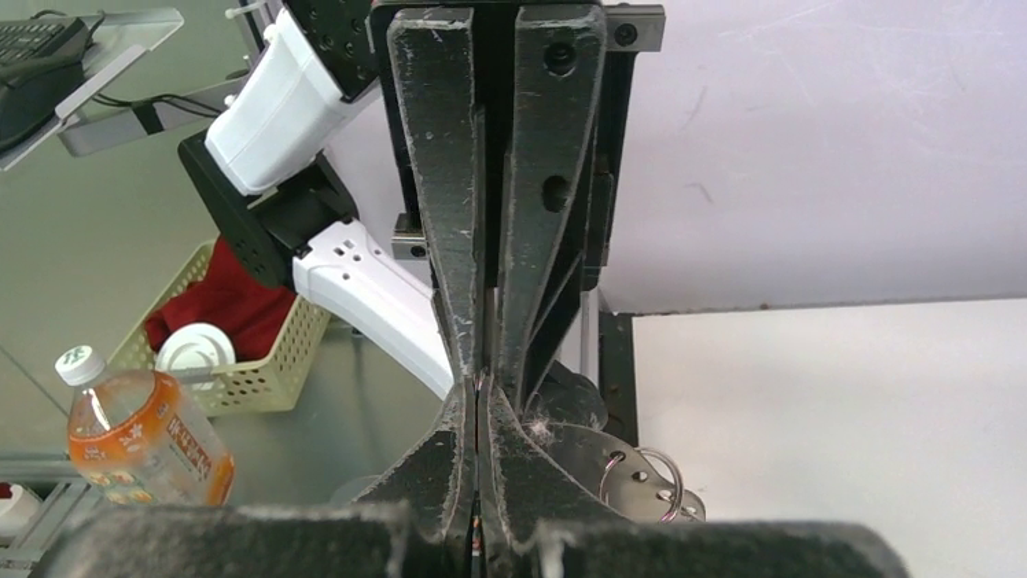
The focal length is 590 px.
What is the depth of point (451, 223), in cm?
15.8
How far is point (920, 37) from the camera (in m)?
0.509
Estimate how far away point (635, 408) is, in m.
0.584
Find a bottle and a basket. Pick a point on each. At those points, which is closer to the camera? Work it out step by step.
Bottle: at (143, 433), depth: about 47.8 cm
Basket: at (249, 370), depth: about 61.5 cm
Depths: 47.8 < 61.5
Answer: bottle
